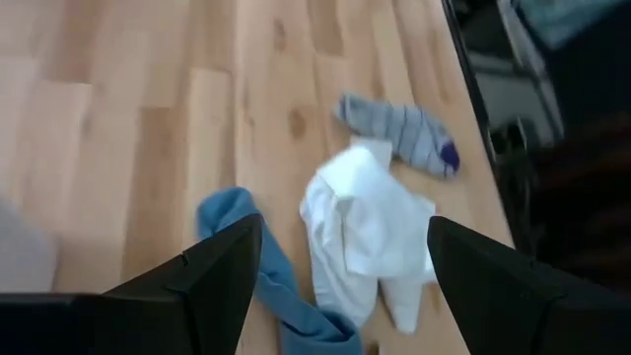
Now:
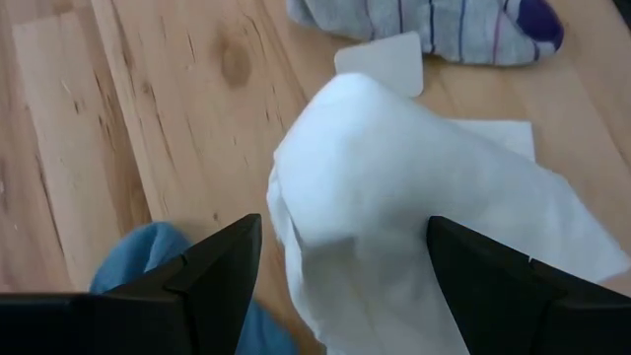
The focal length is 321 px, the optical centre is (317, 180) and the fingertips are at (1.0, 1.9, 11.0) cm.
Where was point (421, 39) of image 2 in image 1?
[393, 146]
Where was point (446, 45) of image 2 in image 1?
[404, 152]
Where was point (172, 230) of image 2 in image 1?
[248, 194]
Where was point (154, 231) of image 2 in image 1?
[239, 191]
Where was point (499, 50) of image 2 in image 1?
[429, 164]
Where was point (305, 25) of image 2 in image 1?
[340, 119]
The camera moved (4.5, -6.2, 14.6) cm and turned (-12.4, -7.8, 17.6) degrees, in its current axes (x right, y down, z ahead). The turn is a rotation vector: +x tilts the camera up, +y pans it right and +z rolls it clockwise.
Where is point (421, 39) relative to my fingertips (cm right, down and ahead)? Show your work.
Match in image 1: (393, 146)
Lens distortion: small
With the camera's turn undone = (393, 146) rotated by (12.4, 7.8, -17.6) degrees = (420, 40)
Disparity in x = 420 − 421 = -1 px, too small to triangulate
Depth ≈ 19.2 cm
Right of the camera = (x − centre x) × depth / focal length = (421 − 317) × 19.2 / 321 = 6.2 cm
Down from the camera = (y − centre y) × depth / focal length = (39 − 180) × 19.2 / 321 = -8.4 cm
Offset = (right, down, depth) − fingertips = (6.2, -8.4, 19.2) − (1.0, 1.9, 11.0) = (5.2, -10.3, 8.2) cm
Is that point where the fingertips would close? no
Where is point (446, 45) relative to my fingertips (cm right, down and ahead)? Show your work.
Match in image 1: (404, 152)
Lens distortion: small, but there's too little parallax to triangulate reliably
Depth ≈ 19.2 cm
Right of the camera = (x − centre x) × depth / focal length = (446 − 317) × 19.2 / 321 = 7.7 cm
Down from the camera = (y − centre y) × depth / focal length = (45 − 180) × 19.2 / 321 = -8.1 cm
Offset = (right, down, depth) − fingertips = (7.7, -8.1, 19.2) − (1.0, 1.9, 11.0) = (6.7, -10.0, 8.2) cm
Is that point where the fingertips would close? no
